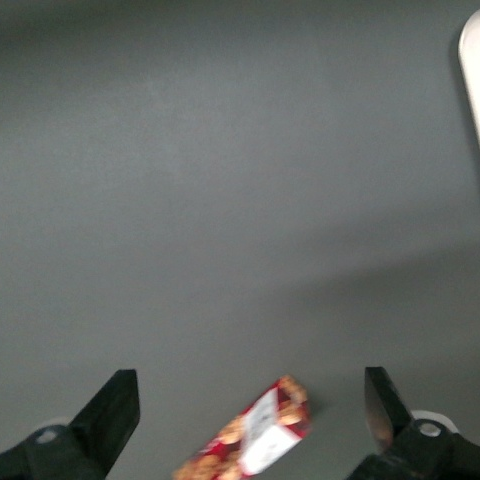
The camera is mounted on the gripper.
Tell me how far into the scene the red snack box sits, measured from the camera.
Its depth is about 0.485m.
